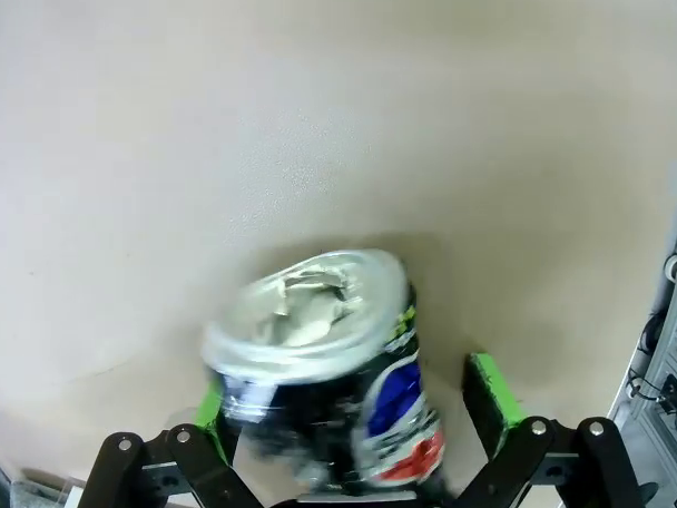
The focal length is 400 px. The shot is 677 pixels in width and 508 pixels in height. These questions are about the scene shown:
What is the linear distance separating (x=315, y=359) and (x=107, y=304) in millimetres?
99

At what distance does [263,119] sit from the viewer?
0.377ft

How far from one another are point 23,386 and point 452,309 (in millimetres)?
237

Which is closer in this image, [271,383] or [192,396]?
[271,383]

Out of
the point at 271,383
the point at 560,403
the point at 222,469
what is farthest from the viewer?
the point at 560,403

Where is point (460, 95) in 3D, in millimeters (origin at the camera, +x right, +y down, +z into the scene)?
(35, -46, 108)

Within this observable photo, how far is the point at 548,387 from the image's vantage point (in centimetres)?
14.5

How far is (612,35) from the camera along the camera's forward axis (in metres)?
0.094

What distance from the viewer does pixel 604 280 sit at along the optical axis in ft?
0.413

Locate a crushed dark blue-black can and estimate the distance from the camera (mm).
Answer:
[324,351], 103 mm

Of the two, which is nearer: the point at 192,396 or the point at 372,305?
the point at 372,305

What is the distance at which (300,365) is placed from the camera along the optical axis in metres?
0.103

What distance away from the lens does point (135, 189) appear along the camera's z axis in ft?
0.415

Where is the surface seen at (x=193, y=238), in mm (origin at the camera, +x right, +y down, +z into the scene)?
(-50, -5, 132)

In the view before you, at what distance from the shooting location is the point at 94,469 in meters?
0.076

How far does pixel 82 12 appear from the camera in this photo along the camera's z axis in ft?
0.336

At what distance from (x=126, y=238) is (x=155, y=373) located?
0.204 ft

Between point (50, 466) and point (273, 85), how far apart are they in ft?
0.974
